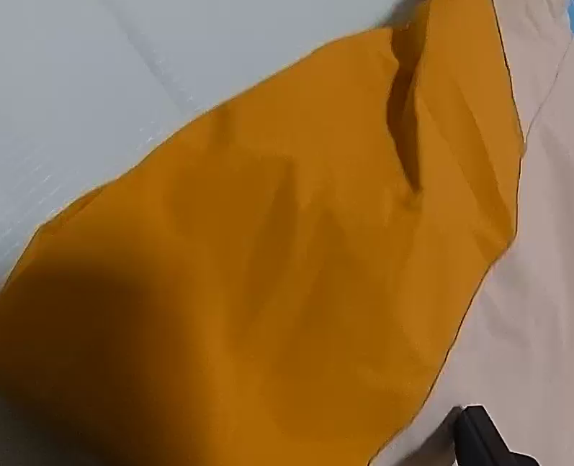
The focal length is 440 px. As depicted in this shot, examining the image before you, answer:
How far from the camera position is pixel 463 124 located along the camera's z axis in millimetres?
120

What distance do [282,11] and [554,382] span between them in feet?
0.621

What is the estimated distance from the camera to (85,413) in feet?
0.242

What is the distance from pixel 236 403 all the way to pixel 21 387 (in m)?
0.045

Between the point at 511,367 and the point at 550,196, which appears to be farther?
the point at 550,196

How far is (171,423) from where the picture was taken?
2.95 inches

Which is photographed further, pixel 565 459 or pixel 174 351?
pixel 565 459

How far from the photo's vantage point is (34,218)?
9.8 cm

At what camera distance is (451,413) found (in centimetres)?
12.6

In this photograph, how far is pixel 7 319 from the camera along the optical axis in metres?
0.075

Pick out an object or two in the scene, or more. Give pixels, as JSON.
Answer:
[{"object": "orange sleeve", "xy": [258, 277]}]

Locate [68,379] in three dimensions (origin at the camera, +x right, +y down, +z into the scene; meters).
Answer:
(-0.043, 0.026, 0.074)

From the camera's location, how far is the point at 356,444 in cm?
9.0

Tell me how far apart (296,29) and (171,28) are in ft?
0.164

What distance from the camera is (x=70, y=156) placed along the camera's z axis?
106 millimetres

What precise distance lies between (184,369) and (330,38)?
0.457 feet

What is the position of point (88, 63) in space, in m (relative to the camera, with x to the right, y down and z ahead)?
(-0.057, -0.050, 0.112)
